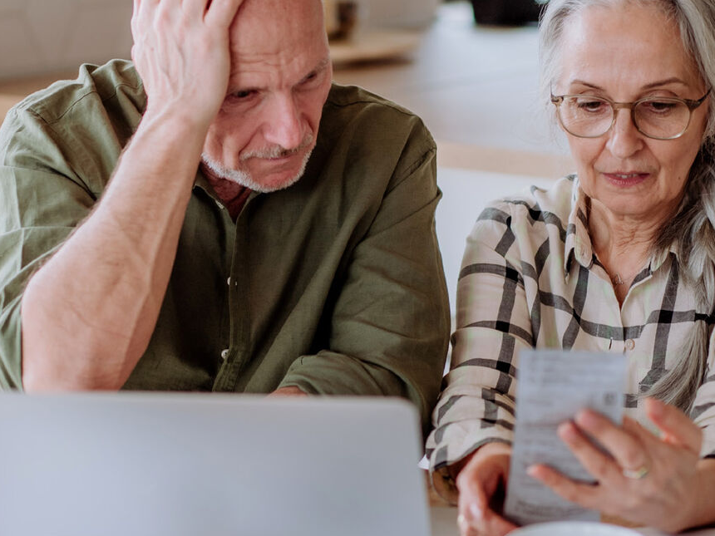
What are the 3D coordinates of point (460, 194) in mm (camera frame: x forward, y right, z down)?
(2470, 187, -135)

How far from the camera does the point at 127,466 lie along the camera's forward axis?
927 millimetres

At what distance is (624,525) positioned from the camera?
1131mm

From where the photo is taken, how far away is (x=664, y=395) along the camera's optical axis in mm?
1360

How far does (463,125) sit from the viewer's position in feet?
7.81

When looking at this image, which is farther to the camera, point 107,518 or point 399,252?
point 399,252

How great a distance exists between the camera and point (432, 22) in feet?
12.0

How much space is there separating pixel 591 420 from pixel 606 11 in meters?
0.58

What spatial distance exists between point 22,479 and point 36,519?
0.04m

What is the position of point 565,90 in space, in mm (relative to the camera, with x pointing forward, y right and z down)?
(1377, 212, -181)

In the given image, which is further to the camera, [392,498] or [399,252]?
[399,252]

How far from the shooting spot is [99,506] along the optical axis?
951mm

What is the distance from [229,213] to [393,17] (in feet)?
7.16

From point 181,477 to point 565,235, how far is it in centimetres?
66

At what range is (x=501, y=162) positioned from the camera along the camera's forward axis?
87.0 inches

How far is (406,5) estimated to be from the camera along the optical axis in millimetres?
3585

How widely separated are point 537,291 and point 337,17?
1.65 metres

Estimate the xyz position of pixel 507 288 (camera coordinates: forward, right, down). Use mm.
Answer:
(1409, 156, 22)

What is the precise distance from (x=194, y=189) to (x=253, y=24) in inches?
8.9

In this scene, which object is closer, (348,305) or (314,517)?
(314,517)

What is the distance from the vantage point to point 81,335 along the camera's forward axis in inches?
49.7

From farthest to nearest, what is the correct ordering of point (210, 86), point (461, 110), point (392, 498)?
point (461, 110), point (210, 86), point (392, 498)

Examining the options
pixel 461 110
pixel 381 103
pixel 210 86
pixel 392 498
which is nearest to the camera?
pixel 392 498
